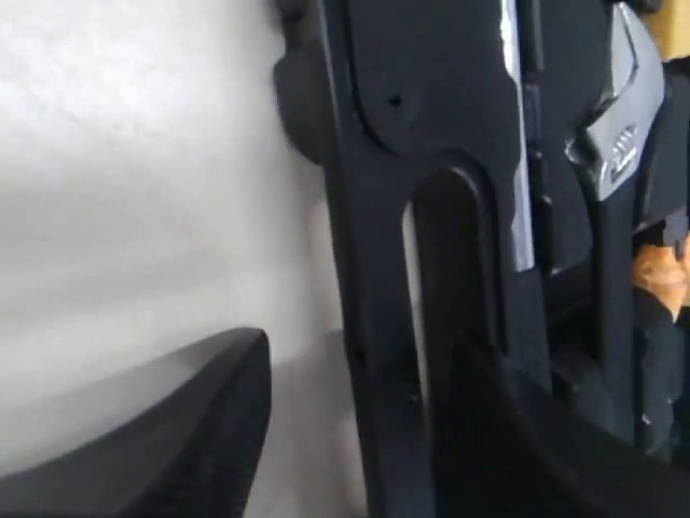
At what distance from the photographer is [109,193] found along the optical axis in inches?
4.03

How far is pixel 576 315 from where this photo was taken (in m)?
0.181

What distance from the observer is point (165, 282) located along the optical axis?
111 mm

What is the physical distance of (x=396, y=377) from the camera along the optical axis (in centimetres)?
11.6

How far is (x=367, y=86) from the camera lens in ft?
0.339

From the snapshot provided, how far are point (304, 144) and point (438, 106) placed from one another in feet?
0.105

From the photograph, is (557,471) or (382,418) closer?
(557,471)

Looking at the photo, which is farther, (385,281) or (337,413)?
(337,413)

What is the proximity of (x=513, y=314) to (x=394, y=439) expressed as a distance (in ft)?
0.164

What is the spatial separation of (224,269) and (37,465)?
5.0cm

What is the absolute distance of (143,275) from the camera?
108mm

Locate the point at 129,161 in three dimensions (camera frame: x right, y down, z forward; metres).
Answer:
(-0.042, -0.015, 0.104)

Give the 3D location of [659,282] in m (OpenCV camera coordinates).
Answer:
(0.128, 0.018, 0.217)

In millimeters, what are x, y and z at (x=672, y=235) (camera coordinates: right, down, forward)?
(136, -1, 222)

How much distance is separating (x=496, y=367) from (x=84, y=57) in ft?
0.310

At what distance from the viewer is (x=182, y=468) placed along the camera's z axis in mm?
64

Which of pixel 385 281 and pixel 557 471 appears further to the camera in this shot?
pixel 385 281

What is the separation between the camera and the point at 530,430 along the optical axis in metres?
0.077

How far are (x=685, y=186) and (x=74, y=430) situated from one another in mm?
218

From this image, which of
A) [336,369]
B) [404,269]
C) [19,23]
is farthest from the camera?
[336,369]

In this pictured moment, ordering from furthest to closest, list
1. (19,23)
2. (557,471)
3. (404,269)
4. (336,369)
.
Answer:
1. (336,369)
2. (404,269)
3. (19,23)
4. (557,471)

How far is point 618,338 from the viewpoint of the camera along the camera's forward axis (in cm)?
18.1

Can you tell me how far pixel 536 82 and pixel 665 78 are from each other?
75mm
